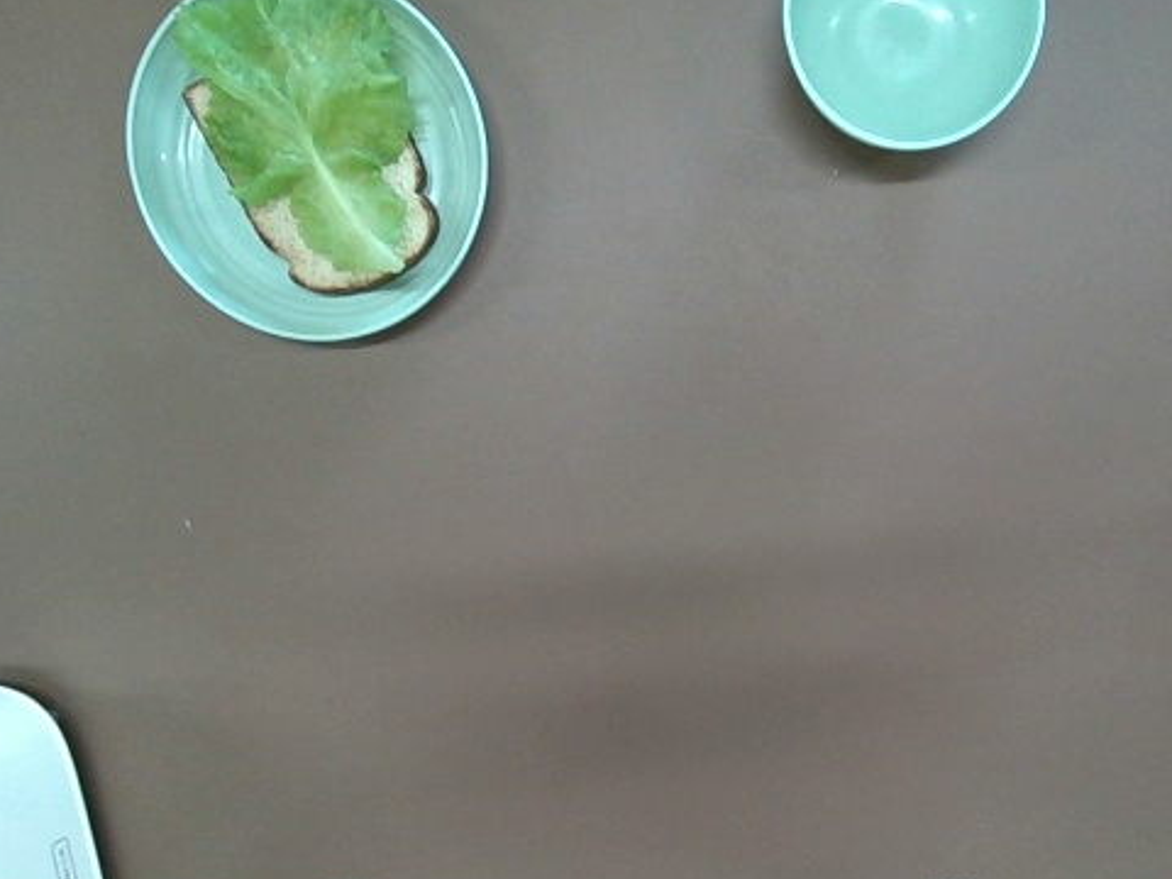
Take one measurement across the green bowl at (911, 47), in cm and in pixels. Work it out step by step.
Actual span ≈ 13.0 cm
Edges: (789, 51), (1036, 51)
Span in the image = 1036 - 789 = 247 px
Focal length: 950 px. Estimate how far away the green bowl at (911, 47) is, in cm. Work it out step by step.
Depth = focal length * actual span / span in the image = 950 * 13.0 / 247 = 50.0 cm
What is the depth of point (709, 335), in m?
0.561
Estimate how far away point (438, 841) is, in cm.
62.4
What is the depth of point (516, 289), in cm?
55.5
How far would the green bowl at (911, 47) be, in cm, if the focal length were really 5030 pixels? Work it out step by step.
Depth = focal length * actual span / span in the image = 5030 * 13.0 / 247 = 264.7 cm
